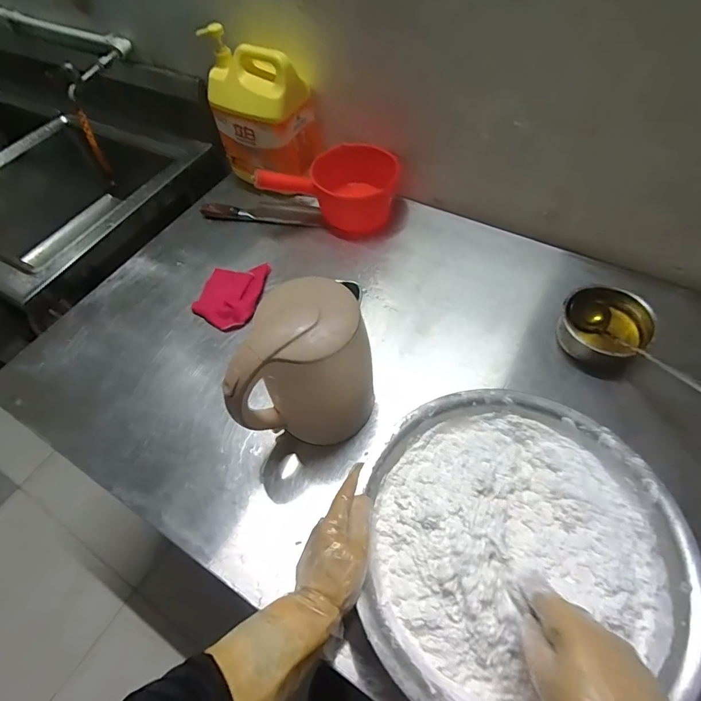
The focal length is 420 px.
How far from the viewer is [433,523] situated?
49.0cm

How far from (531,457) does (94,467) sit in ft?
2.144

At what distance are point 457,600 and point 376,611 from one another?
8.7 centimetres

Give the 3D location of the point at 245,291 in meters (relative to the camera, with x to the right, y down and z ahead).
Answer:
(-0.202, -0.113, 0.812)

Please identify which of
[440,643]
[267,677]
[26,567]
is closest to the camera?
[267,677]

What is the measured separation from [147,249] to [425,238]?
0.597 metres

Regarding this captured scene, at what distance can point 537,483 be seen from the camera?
0.557 metres

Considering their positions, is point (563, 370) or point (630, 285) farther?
point (630, 285)

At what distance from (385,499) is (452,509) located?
8.8 cm

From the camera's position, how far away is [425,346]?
2.486 feet

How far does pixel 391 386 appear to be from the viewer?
0.697 metres

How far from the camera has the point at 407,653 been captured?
0.440m

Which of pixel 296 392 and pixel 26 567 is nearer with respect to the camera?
pixel 296 392

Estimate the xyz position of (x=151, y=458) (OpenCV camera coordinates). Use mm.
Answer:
(-316, 171, 667)

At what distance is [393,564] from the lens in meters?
0.510

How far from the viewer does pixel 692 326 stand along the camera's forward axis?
756 mm

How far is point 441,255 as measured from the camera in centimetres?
88.9

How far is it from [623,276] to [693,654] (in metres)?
0.645

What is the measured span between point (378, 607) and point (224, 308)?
558 mm

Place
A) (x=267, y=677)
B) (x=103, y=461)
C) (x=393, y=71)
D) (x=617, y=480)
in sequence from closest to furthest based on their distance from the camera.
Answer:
(x=267, y=677) < (x=617, y=480) < (x=103, y=461) < (x=393, y=71)

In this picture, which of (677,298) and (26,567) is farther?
(26,567)

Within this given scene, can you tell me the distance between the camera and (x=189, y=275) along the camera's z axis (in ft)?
2.851

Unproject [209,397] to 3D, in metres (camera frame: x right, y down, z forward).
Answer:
(-0.233, 0.078, 0.694)
